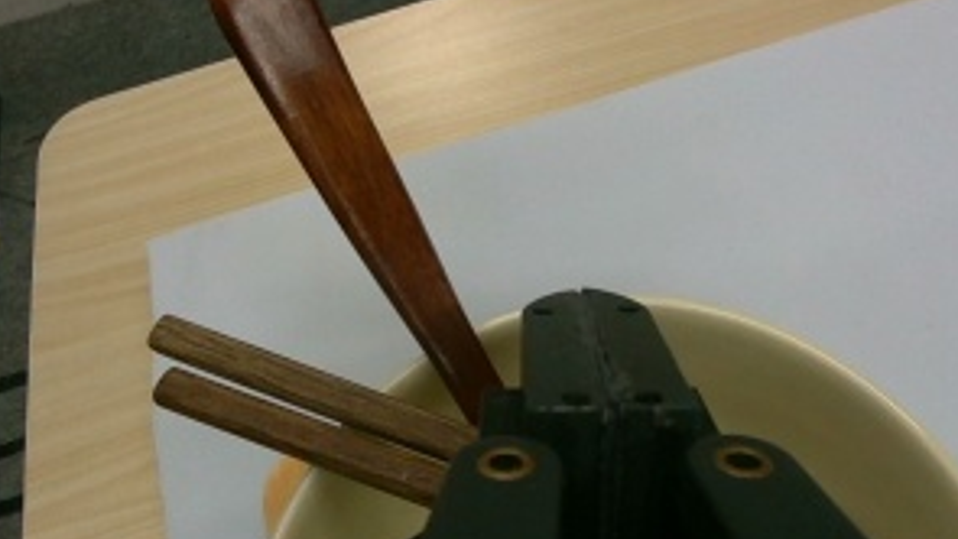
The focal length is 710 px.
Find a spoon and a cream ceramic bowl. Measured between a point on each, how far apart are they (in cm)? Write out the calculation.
Spoon: pixel (267, 11), depth ~ 11.7 cm
Cream ceramic bowl: pixel (784, 394), depth ~ 13.1 cm
Difference across the image ~ 11.2 cm
Depth difference = 13.1 - 11.7 = 1.4 cm
Straight-line distance = sqrt(difference across the image**2 + depth difference**2) = sqrt(11.2**2 + 1.4**2) = 11.3 cm
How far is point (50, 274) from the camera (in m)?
0.259
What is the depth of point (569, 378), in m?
0.085
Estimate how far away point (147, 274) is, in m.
0.254
